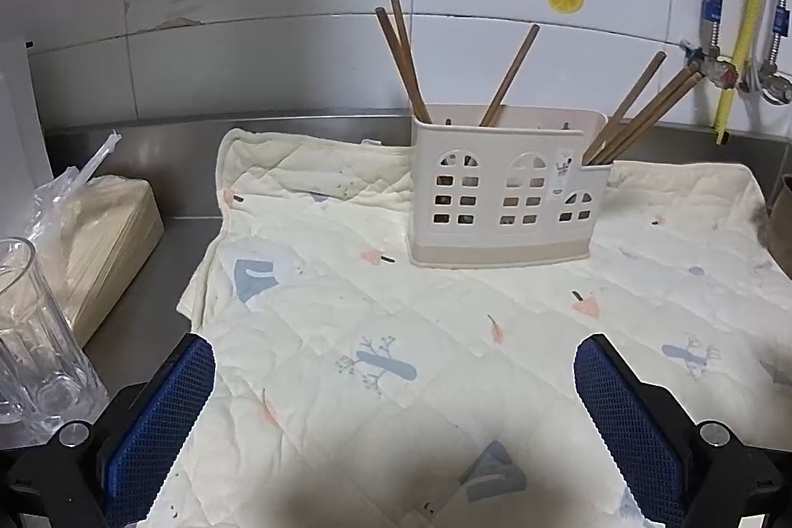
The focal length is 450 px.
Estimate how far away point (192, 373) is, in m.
0.10
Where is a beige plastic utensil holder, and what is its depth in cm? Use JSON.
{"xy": [500, 196], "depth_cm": 39.1}
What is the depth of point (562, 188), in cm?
39.3
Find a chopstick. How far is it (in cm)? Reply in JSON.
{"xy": [497, 103], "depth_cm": 38.9}
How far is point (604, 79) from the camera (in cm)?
49.3
